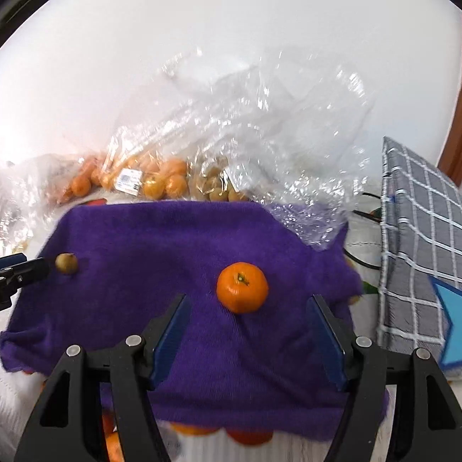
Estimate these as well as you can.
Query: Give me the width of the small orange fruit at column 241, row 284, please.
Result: about 1.6 inches
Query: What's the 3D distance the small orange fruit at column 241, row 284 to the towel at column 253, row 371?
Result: about 2.7 inches
